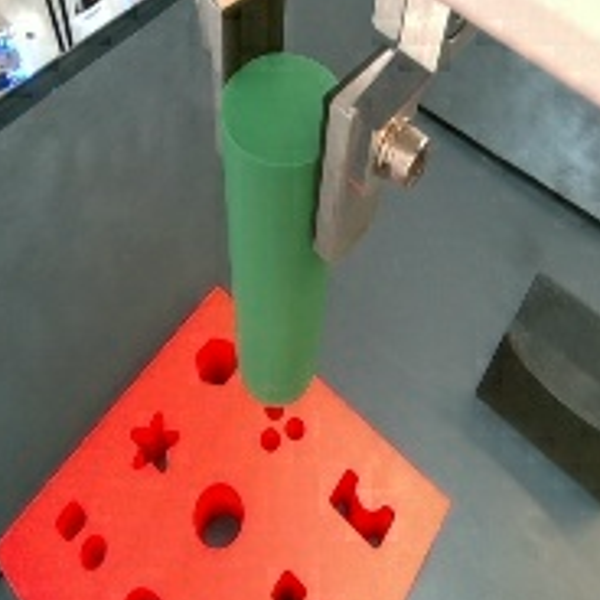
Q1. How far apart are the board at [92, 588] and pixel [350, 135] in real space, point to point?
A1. ~31.7 centimetres

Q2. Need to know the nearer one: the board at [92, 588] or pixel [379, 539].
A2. The nearer one is the board at [92, 588].

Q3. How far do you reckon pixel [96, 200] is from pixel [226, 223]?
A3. About 11.9 centimetres, straight-line.

